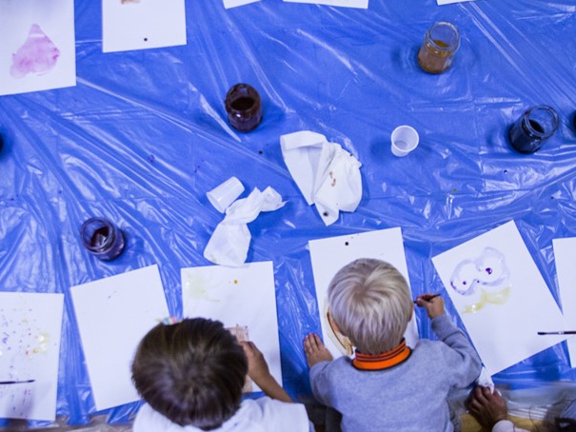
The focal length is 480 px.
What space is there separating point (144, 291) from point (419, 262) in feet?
2.20

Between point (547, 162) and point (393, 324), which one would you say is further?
point (547, 162)

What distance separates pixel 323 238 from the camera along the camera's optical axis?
1191 millimetres

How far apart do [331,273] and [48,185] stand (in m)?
0.77

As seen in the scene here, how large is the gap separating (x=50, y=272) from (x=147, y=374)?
595mm

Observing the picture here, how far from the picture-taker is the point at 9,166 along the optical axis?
124 cm

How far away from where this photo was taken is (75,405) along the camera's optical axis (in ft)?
3.65

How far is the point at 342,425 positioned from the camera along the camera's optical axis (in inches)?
38.6

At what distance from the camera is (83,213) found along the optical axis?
1210 millimetres

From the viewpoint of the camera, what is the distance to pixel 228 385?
745 mm

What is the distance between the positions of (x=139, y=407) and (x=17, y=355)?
33cm

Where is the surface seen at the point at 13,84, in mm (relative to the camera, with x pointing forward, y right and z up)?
(1280, -750, 361)

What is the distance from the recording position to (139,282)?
45.7 inches

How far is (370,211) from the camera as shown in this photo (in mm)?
1212

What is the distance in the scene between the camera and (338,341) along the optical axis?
3.74 feet

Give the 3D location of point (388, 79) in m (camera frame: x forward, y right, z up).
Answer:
(1.30, 0.26, 0.35)

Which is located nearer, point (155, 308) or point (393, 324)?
point (393, 324)

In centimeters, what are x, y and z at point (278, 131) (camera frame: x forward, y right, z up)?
(125, -3, 21)

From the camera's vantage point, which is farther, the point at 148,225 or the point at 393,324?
the point at 148,225

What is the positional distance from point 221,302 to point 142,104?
568mm

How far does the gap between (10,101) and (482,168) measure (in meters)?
1.25
